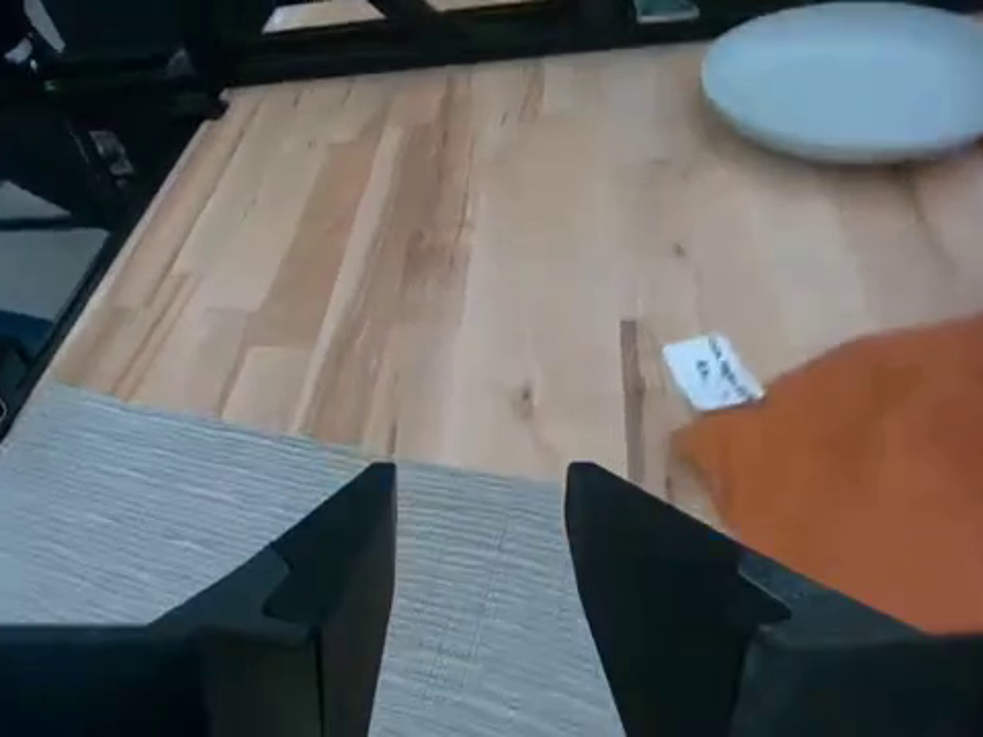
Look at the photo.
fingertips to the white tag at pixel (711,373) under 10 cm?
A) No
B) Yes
A)
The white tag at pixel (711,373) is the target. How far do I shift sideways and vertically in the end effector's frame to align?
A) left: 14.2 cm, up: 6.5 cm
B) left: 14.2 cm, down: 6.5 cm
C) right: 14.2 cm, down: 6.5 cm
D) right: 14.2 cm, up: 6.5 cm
C)
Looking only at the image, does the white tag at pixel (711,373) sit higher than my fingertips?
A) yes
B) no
A)
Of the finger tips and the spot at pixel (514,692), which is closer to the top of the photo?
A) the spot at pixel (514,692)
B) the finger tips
B)
